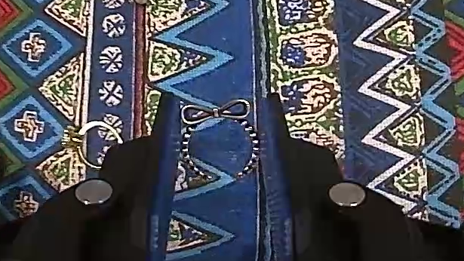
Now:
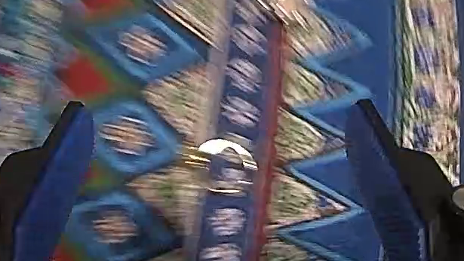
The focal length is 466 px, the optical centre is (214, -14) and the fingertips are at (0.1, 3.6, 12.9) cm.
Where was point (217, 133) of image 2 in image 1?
[94, 115]
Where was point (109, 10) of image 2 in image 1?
[10, 23]
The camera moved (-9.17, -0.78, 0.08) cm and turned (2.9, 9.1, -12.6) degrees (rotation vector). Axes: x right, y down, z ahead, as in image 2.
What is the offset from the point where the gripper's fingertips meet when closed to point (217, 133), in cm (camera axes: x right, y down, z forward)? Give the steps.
In image 1: (94, 115)
Lens distortion: small
Without the rotation = (94, 115) rotated by (-2.9, -9.1, 12.6) degrees = (-22, 109)
Disparity in x = -22 - 217 = -239 px
Pixels from centre = -22 - 214 = -236 px
Depth = (focal length * move right - pixels from centre * move ahead) / disparity = (466 * (-9.17) - (-236) * 0.08) / (-239) = (-4273.22 - (-18.88)) / (-239) = -4254.34 / (-239) = 17.8 cm
Right of the camera: about 0.1 cm
Down from the camera: about 5.8 cm
From the fingertips = (right, down, depth) - fingertips = (0.1, 5.8, 17.8) - (0.1, 3.6, 12.9) = (0.0, 2.2, 4.9) cm
Is that point where the fingertips would close? no
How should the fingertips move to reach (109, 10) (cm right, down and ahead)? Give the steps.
In image 1: (10, 23)
Lens distortion: too large to triangulate
Depth by eye: about 19.4 cm
Right of the camera = (x - centre x) * depth / focal length = (109 - 214) * 19.4 / 466 = -4.4 cm
Down from the camera = (y - centre y) * depth / focal length = (10 - (-14)) * 19.4 / 466 = 1.0 cm
From the fingertips = (right, down, depth) - fingertips = (-4.4, 1.0, 19.4) - (0.1, 3.6, 12.9) = (-4.5, -2.6, 6.5) cm
Is that point where the fingertips would close? no
